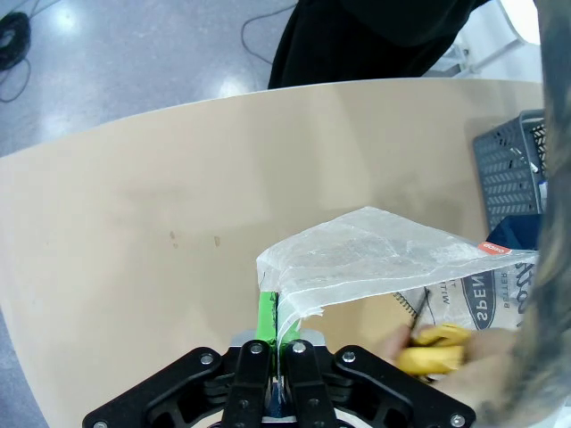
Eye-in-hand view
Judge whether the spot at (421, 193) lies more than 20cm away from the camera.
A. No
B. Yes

B

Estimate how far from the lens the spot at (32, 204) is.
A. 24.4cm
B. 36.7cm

B

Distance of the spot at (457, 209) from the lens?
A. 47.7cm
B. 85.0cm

A

